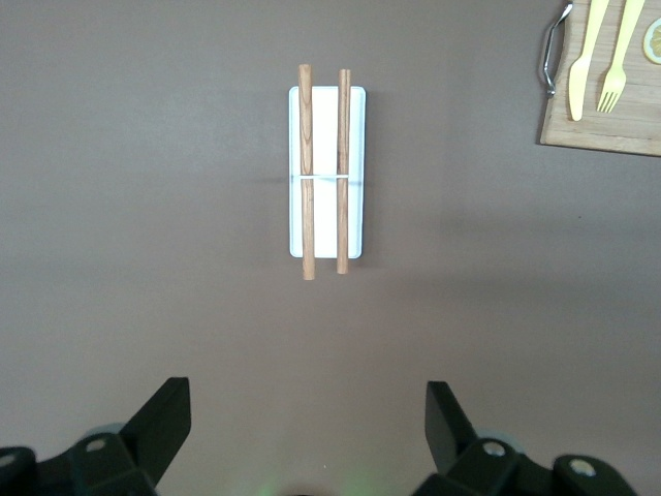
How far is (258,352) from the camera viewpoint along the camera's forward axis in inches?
25.06

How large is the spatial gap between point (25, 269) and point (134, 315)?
0.606ft

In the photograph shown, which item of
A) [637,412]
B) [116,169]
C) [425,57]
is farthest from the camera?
[637,412]

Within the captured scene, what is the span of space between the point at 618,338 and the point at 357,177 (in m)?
0.467

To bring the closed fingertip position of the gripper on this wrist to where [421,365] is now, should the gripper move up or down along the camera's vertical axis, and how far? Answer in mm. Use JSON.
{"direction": "down", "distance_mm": 115}

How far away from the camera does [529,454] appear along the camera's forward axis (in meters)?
0.650

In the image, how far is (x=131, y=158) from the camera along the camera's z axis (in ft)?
1.914

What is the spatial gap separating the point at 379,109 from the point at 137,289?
457 millimetres

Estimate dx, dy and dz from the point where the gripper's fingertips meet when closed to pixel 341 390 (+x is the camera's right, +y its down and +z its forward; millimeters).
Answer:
(23, 159, 479)

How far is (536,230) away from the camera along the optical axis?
0.580 metres

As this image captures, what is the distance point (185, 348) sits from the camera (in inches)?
25.20

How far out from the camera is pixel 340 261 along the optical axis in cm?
49.5

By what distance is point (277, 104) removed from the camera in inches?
22.08

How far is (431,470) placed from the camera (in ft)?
2.182

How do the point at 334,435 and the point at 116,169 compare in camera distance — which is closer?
the point at 116,169

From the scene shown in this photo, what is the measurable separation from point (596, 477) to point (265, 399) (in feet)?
2.014

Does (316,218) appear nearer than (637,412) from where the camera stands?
Yes

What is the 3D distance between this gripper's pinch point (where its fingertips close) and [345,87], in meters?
0.383

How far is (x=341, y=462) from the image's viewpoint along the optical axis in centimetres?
66.9

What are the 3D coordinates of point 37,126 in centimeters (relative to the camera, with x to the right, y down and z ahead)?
(-43.2, -18.4, 57.9)

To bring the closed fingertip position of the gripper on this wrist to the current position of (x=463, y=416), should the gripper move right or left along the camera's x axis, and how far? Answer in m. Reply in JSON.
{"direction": "right", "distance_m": 0.050}

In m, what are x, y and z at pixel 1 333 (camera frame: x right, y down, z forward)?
(-0.541, 0.131, 0.646)

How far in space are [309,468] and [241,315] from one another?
0.955 ft

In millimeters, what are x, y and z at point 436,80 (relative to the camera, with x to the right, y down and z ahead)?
(141, -236, 546)

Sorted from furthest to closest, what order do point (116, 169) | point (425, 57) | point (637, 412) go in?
point (637, 412) > point (116, 169) > point (425, 57)

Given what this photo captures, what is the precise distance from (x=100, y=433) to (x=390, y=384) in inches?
21.99
